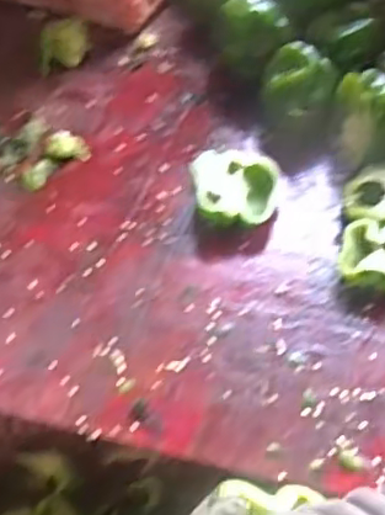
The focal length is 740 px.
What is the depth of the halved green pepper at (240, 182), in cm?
70.4
